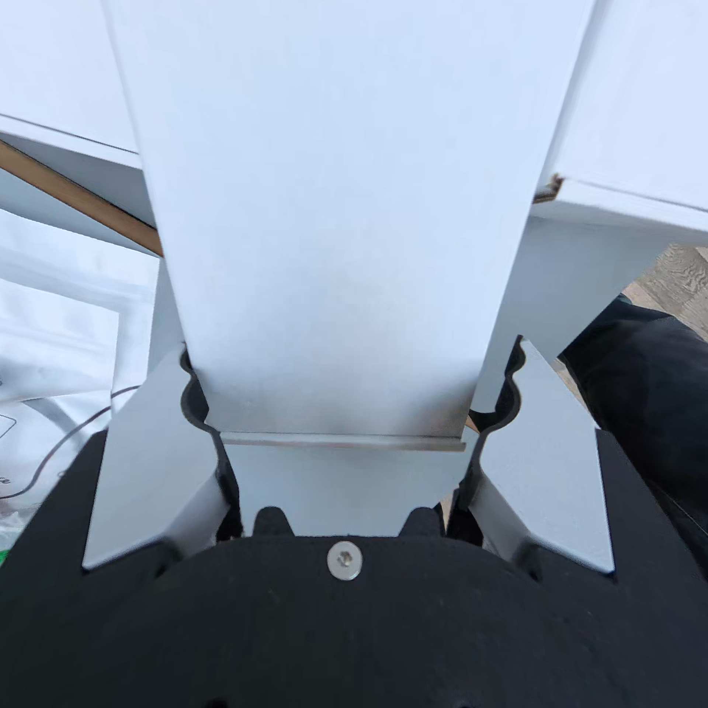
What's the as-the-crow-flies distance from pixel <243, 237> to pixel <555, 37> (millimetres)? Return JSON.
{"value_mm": 83}
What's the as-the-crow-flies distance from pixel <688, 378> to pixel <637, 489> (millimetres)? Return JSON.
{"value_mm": 401}
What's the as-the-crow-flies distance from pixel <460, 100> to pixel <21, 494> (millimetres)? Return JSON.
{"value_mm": 290}
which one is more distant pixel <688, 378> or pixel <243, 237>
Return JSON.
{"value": "pixel <688, 378>"}
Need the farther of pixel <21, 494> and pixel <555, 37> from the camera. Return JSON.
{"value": "pixel <21, 494>"}
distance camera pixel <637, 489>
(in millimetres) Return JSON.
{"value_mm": 65}
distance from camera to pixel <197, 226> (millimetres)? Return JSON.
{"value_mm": 82}
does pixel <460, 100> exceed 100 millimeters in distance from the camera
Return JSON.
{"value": false}
